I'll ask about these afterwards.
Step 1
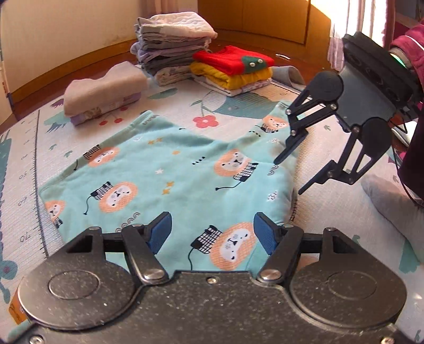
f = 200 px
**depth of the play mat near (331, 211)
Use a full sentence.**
From where the picture was taken, the play mat near (331, 211) is about 269 mm away.

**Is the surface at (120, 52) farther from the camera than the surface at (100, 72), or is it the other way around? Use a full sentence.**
Of the surface at (120, 52) and the surface at (100, 72), the one sitting further away is the surface at (120, 52).

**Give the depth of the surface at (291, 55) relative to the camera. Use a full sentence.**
The distance between the lens and the surface at (291, 55) is 1089 mm.

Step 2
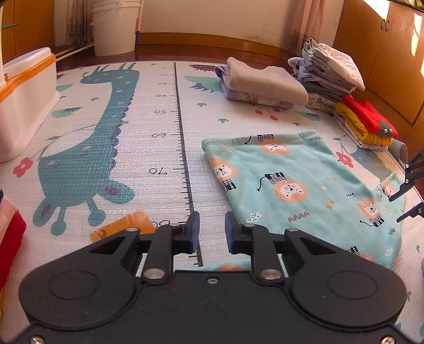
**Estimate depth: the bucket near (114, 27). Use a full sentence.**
The distance between the lens and the bucket near (114, 27) is 835 mm.

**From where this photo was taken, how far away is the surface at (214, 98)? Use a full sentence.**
The distance between the lens and the surface at (214, 98) is 559 mm.

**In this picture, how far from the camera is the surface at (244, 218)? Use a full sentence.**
The distance from the camera to the surface at (244, 218) is 262 mm.

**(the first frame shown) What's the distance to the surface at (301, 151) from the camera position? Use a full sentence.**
From where the picture was taken, the surface at (301, 151) is about 371 mm away.

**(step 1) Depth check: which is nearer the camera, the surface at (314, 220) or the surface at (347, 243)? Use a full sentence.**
Of the two, the surface at (314, 220) and the surface at (347, 243), the one nearest the camera is the surface at (347, 243).

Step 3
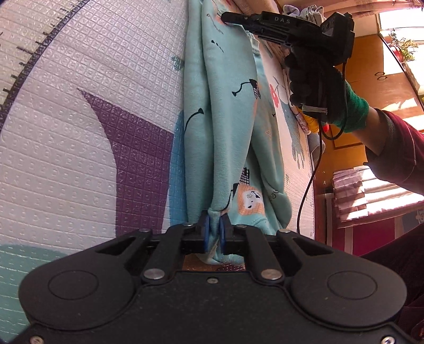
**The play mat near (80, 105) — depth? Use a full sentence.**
In camera coordinates, the play mat near (80, 105) has a depth of 99 mm.

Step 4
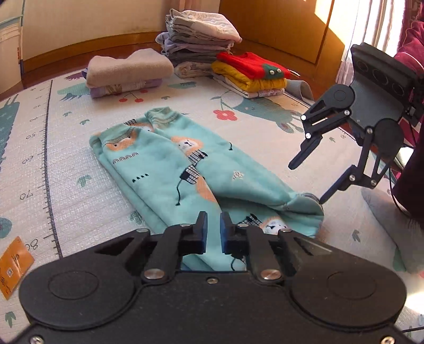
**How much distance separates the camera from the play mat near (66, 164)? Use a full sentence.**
Measured from the camera, the play mat near (66, 164) is 277 mm away.

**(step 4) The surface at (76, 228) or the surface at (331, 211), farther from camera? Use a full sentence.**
Measured from the camera, the farther of the surface at (76, 228) and the surface at (331, 211) is the surface at (331, 211).

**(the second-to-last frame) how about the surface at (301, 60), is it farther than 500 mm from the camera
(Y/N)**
N

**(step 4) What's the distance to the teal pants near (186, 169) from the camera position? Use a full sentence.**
The distance from the camera to the teal pants near (186, 169) is 261 mm.

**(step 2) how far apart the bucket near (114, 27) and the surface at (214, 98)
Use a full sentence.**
The bucket near (114, 27) and the surface at (214, 98) sit about 920 mm from each other.

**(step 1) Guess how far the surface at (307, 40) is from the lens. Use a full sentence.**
The depth of the surface at (307, 40) is 941 mm.

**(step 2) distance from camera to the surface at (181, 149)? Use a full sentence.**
The surface at (181, 149) is at a depth of 368 mm.

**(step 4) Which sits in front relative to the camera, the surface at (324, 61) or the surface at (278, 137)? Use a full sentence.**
Between the surface at (324, 61) and the surface at (278, 137), the one more in the foreground is the surface at (278, 137).

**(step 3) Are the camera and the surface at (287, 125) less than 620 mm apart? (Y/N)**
Y

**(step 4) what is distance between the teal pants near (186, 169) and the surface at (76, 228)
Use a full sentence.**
The segment joining the teal pants near (186, 169) and the surface at (76, 228) has a length of 171 mm.

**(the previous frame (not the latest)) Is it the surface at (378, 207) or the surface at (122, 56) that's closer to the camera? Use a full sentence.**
Comparing the surface at (378, 207) and the surface at (122, 56), the smaller distance from the camera belongs to the surface at (122, 56).

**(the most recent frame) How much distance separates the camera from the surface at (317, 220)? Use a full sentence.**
Relative to the camera, the surface at (317, 220) sits at a depth of 239 mm.

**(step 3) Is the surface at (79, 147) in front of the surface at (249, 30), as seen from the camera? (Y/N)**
Y

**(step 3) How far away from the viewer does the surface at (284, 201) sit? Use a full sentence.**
The picture puts the surface at (284, 201) at a depth of 249 mm.

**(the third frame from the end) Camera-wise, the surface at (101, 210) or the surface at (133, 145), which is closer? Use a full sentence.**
Weighing the surface at (101, 210) against the surface at (133, 145) for camera distance, the nearer is the surface at (101, 210).

